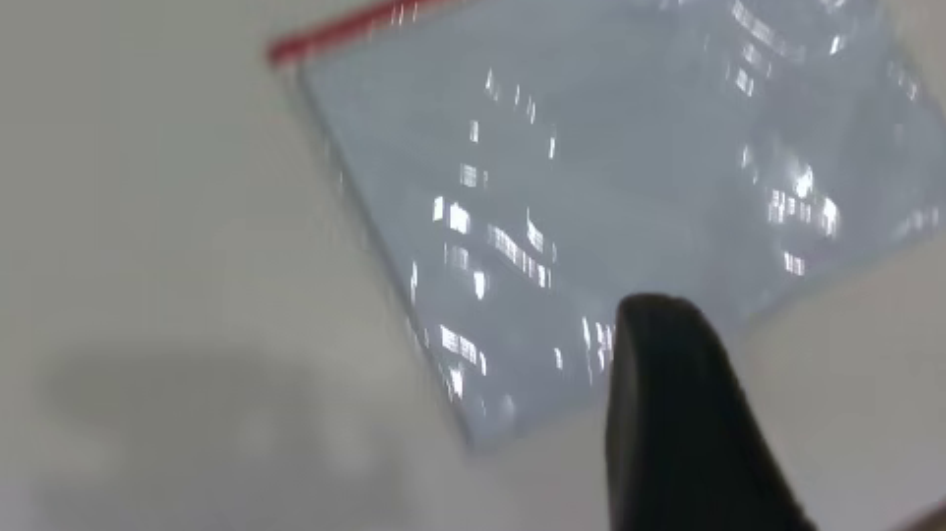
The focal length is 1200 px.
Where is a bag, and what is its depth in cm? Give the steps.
Position in the image: (628, 132)
Endpoints: (374, 248), (885, 14)
Size in pixels = √((885 − 374)² + (248 − 14)²) = 562 px
Real size ≈ 27.6 cm
Depth = focal length × real size / size in pixels = 1200 × 27.6 / 562 = 58.9 cm
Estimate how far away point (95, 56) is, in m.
0.534
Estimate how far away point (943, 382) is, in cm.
56.0
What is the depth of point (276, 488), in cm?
51.3
